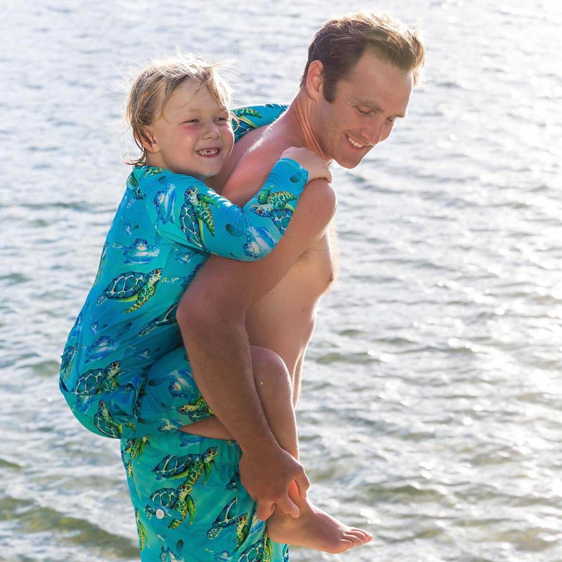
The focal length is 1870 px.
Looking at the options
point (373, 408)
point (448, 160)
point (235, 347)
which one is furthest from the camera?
point (448, 160)

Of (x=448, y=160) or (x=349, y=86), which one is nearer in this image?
(x=349, y=86)

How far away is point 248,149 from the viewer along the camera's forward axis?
526 cm

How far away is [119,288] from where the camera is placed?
4738 mm

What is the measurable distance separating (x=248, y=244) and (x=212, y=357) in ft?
0.94

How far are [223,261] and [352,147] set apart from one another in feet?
3.49

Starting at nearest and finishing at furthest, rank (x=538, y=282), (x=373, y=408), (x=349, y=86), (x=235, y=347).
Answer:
(x=235, y=347)
(x=349, y=86)
(x=373, y=408)
(x=538, y=282)

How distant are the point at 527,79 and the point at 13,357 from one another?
1258 centimetres

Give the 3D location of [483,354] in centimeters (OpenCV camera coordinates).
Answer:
(131, 48, 1209)

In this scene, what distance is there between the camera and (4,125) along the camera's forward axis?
2062 cm

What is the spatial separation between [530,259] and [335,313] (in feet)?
6.53

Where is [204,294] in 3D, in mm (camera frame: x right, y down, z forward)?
(-182, 34, 4473)

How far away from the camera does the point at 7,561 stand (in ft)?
29.4

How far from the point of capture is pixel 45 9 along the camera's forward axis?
32000mm

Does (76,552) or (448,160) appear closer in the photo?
(76,552)

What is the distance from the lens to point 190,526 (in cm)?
501

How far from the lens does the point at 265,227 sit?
4504 mm

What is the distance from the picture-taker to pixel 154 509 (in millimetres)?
5070

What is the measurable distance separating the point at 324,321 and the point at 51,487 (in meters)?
3.61

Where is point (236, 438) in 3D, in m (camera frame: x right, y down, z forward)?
(-0.11, 0.40, 4.70)

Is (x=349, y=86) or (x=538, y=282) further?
(x=538, y=282)

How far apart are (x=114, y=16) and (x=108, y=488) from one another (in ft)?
71.3

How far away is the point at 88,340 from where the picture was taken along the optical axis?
4.81m
